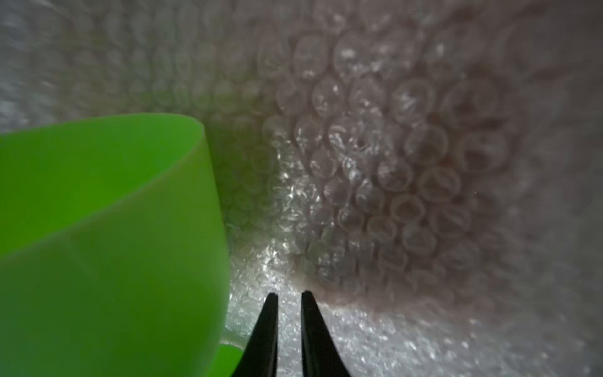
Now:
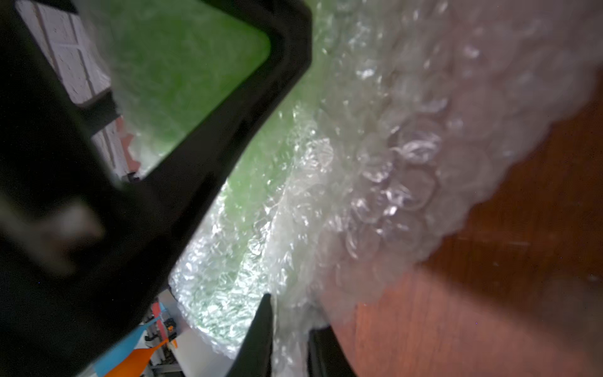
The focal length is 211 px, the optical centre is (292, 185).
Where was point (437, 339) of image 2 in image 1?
out of view
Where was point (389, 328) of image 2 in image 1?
out of view
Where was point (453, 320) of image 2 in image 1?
out of view
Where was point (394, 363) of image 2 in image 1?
out of view
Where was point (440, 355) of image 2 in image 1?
out of view
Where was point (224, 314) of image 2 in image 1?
out of view
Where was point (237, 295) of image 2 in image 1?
out of view
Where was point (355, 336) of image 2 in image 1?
out of view
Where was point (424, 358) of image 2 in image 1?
out of view
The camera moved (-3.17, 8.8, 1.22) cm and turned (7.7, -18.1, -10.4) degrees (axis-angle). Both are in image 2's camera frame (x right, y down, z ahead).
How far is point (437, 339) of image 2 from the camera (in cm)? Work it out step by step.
In image 1: out of view, so can't triangulate
Depth ≈ 10.2 cm
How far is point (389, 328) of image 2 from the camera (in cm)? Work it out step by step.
In image 1: out of view, so can't triangulate
Depth ≈ 11.9 cm
